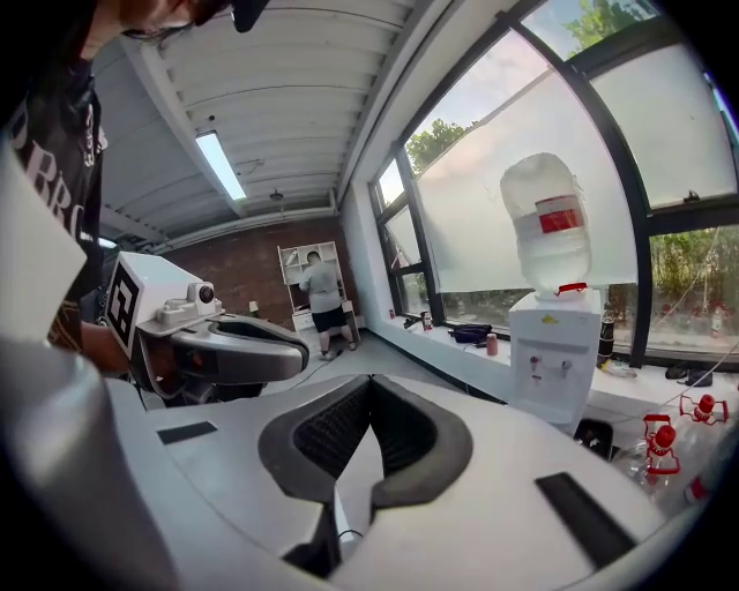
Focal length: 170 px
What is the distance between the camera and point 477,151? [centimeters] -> 97.6 centimeters
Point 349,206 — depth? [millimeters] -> 2893 millimeters
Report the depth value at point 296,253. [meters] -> 3.049 meters
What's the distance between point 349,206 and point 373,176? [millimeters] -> 685 millimeters
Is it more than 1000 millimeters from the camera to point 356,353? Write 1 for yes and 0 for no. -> 1
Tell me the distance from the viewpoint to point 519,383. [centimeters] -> 51.3 centimeters
